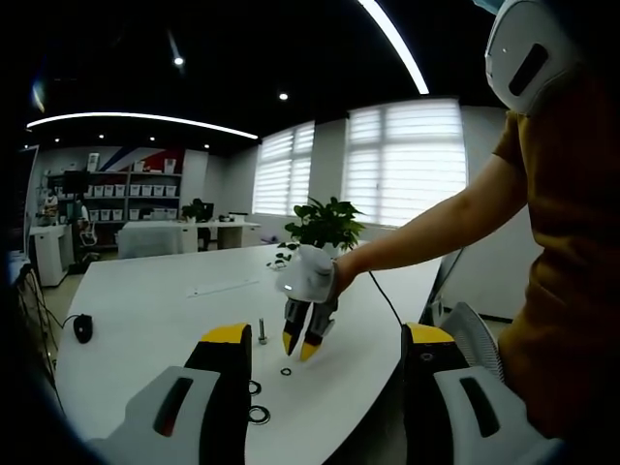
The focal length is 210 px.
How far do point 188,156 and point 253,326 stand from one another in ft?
17.62

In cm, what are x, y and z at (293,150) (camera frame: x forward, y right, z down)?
(363.5, -49.4, -164.8)

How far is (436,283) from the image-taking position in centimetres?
98.2

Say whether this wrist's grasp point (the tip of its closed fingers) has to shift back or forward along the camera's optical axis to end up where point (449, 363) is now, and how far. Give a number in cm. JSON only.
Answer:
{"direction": "back", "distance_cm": 5.5}

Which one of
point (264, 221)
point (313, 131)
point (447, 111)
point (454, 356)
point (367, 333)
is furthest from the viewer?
point (264, 221)

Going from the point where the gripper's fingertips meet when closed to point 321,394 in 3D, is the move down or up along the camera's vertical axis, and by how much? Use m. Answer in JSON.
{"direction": "down", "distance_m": 0.191}

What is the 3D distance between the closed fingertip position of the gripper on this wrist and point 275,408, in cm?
22.6

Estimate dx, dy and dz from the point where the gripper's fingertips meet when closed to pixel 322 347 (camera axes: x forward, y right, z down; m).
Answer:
(0.274, 0.003, 0.174)

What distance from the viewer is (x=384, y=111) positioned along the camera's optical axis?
243.0cm

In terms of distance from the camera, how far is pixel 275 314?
516 mm

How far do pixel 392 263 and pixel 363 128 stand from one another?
291.3 cm

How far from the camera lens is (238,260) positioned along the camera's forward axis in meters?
1.03

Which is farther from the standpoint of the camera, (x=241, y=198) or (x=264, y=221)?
(x=241, y=198)

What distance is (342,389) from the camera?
0.27 metres

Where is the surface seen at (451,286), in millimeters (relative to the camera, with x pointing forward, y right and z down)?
(1919, 1498, 552)

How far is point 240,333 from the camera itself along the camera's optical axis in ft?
0.30

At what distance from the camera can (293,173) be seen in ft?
11.93

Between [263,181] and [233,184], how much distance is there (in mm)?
1214

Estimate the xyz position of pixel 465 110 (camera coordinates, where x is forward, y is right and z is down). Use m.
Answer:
(1.691, 1.816, -1.569)

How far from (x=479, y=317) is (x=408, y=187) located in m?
2.39

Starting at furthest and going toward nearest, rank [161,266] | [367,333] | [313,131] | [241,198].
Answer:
[241,198]
[313,131]
[161,266]
[367,333]

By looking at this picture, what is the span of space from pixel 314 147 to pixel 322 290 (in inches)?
130.84

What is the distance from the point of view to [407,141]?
7.484 ft

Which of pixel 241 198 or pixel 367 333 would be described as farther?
pixel 241 198

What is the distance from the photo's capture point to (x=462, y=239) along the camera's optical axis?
0.26 meters

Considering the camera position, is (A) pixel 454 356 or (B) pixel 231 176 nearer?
(A) pixel 454 356

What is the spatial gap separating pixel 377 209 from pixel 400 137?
1.05 meters
